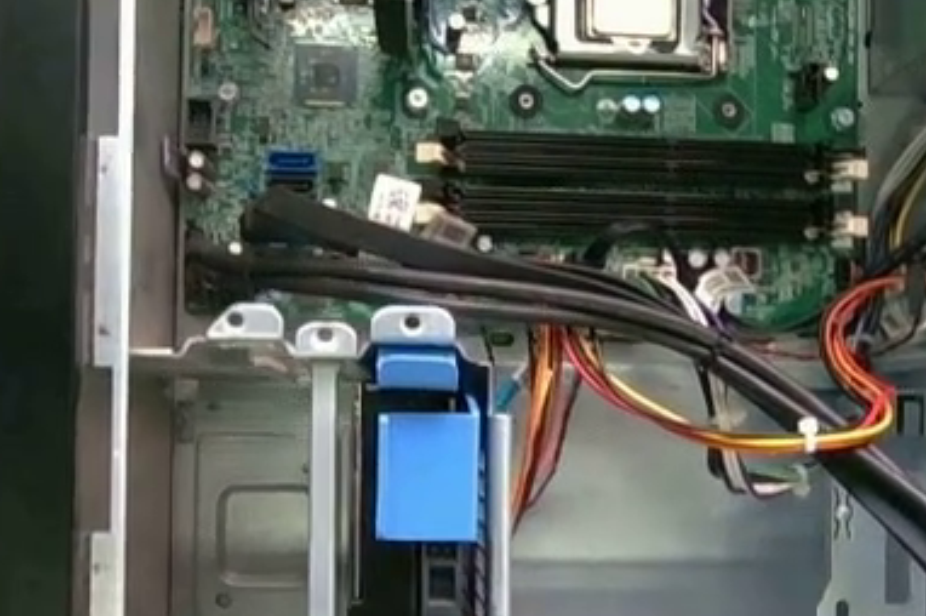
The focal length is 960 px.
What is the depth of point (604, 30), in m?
0.341
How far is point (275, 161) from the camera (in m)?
0.330
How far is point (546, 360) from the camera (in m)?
0.285
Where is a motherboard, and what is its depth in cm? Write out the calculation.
Position in the image: (551, 27)
Opposite edges: (185, 64), (856, 64)
Size in the image = 856 - 185 = 671 px
Real size ≈ 24.5 cm
Depth = focal length · real size / size in the image = 960 · 24.5 / 671 = 35.1 cm
